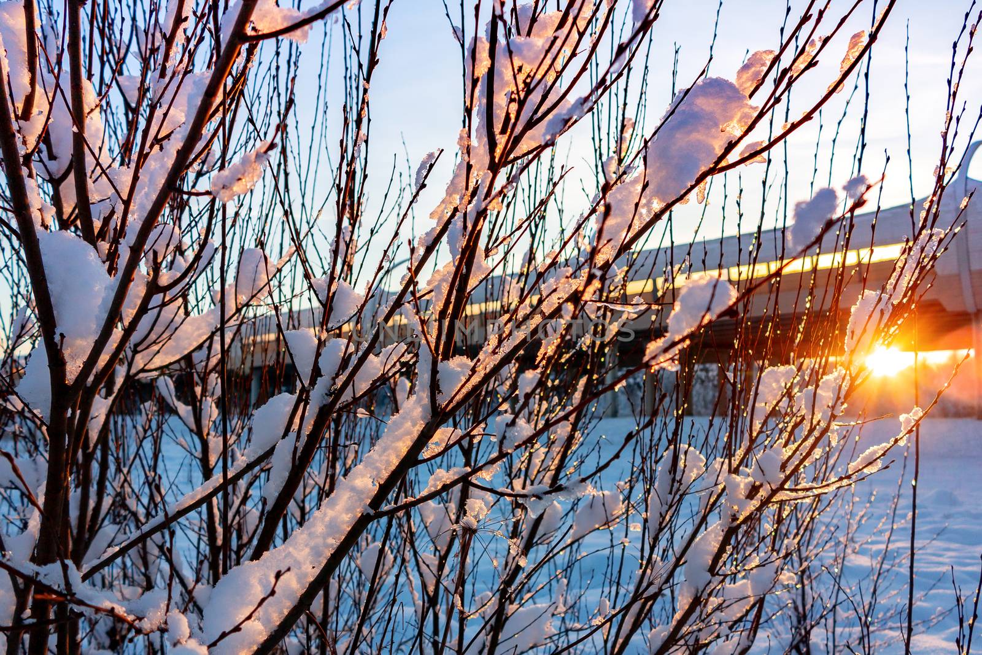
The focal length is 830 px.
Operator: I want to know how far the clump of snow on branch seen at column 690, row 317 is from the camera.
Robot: Approx. 89.7 cm.
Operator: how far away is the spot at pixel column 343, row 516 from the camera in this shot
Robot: Approx. 116.6 cm.
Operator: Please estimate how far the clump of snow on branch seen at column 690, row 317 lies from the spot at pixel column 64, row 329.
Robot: Approx. 82.4 cm.
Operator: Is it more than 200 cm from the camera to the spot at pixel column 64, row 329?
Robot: No.
